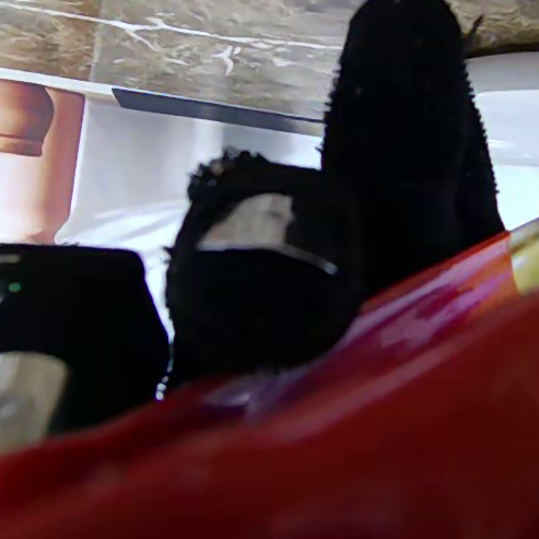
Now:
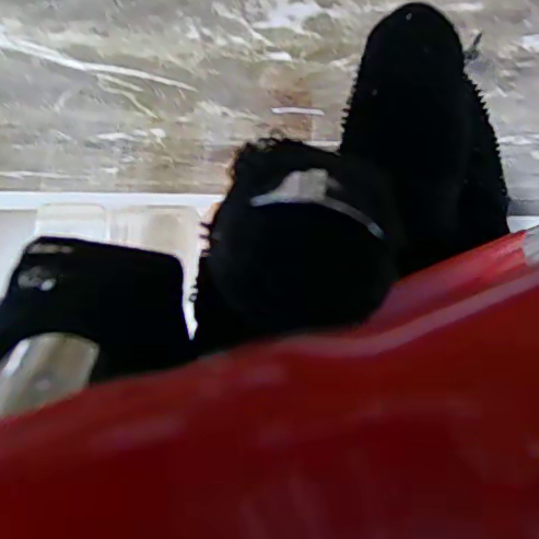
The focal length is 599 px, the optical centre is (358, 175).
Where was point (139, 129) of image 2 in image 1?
out of view
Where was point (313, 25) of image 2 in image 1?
out of view
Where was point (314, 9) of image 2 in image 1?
out of view
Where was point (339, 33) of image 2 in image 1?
out of view
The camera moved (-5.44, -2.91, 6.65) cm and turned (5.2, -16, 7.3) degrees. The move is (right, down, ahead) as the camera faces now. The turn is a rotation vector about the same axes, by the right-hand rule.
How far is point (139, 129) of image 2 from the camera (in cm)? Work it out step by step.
In image 1: out of view, so can't triangulate
Depth ≈ 33.5 cm
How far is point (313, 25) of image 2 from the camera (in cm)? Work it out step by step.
In image 1: out of view, so can't triangulate
Depth ≈ 20.6 cm
